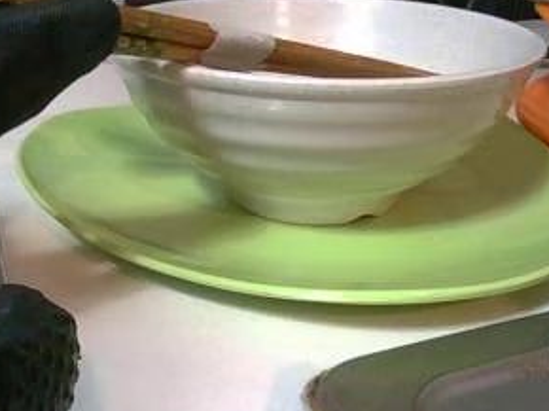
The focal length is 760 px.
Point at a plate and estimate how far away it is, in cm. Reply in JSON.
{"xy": [498, 224], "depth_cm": 27.0}
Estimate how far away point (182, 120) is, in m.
0.237
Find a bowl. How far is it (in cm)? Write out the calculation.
Position in the image: (301, 148)
Opposite edges: (139, 108), (506, 108)
Size in the image = 506 - 139 = 367 px
True size ≈ 11.8 cm
Distance from the camera = focal length * true size / size in the image = 760 * 11.8 / 367 = 24.4 cm
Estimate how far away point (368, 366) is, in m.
0.202
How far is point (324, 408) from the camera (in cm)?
18.7
